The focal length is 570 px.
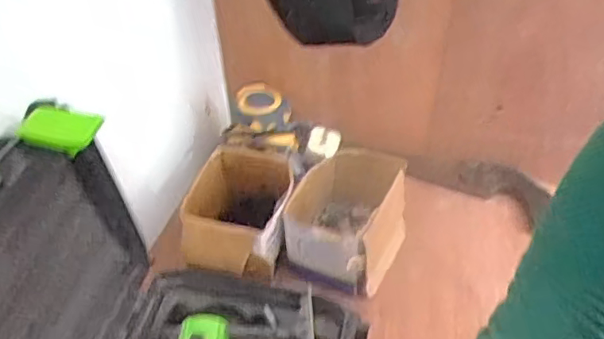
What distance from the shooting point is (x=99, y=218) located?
531mm

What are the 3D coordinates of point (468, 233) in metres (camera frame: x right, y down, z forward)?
(0.215, 0.082, 0.731)

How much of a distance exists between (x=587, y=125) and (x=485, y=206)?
15.9 centimetres

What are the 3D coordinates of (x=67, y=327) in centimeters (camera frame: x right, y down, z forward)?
(-21.3, 14.4, 51.3)

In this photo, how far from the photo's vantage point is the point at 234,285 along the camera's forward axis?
1.940ft

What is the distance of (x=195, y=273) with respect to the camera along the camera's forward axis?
603 mm

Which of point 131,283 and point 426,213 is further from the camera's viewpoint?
point 426,213

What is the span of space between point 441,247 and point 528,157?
172mm

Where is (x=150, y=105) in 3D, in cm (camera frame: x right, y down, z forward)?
(-21.9, -9.3, 81.7)

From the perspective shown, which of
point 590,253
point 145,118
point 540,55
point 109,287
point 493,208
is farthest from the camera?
point 145,118

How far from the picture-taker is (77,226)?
1.699ft

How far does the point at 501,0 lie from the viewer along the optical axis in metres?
0.626

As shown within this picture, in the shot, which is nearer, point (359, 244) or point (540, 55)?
point (359, 244)

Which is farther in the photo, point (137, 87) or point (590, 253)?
point (137, 87)

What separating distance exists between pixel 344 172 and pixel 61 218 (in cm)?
33.9

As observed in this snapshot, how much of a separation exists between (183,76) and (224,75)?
57mm

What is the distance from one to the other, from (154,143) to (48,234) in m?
0.367

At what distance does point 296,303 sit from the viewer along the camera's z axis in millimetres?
569

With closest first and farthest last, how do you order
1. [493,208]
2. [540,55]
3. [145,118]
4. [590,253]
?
[590,253], [540,55], [493,208], [145,118]

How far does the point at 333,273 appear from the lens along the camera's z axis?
0.648m

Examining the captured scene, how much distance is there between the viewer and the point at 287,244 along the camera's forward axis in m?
0.627

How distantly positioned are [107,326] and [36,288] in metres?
0.079

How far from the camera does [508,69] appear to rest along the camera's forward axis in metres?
0.684
